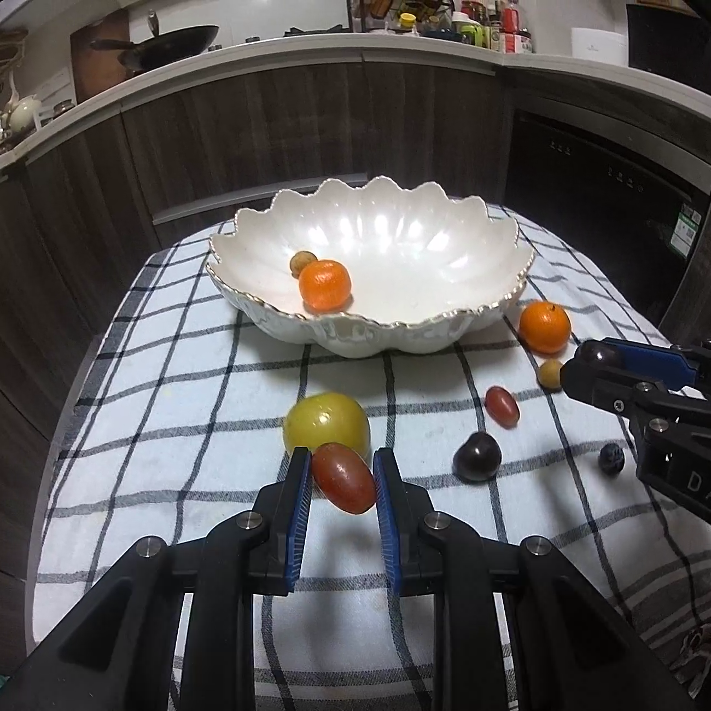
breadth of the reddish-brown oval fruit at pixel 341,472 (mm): 17
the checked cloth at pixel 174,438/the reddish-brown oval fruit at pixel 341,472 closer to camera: reddish-brown oval fruit
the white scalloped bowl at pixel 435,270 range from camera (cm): 32.2
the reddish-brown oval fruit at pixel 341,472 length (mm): 28
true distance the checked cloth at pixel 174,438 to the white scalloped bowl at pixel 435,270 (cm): 28.2
